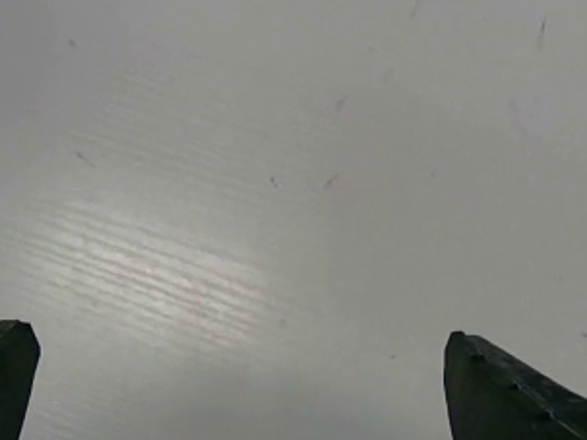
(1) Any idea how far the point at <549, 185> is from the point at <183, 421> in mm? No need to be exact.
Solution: 209 millimetres.
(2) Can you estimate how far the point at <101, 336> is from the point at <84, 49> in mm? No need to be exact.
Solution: 138 millimetres.
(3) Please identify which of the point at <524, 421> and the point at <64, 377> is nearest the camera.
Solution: The point at <524, 421>.
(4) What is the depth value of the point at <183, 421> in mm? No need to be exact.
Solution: 341 millimetres.
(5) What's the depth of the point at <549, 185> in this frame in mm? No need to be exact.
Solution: 377 millimetres.
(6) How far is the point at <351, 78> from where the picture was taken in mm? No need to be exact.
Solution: 377 millimetres.
